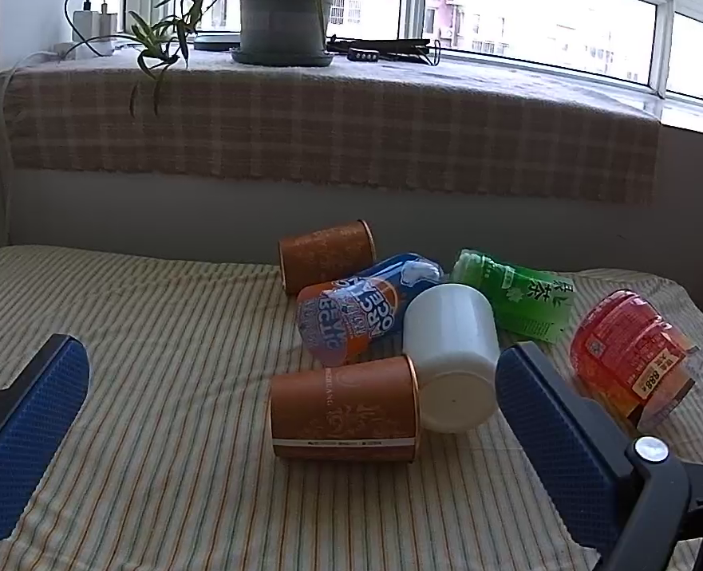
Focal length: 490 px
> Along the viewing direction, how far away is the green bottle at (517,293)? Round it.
42 centimeters
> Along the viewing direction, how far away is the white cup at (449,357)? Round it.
31 centimeters
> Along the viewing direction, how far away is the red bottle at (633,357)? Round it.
32 centimeters
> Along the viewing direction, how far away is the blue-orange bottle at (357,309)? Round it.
36 centimeters
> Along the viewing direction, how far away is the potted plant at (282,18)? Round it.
57 centimeters
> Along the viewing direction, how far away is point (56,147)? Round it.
53 centimeters
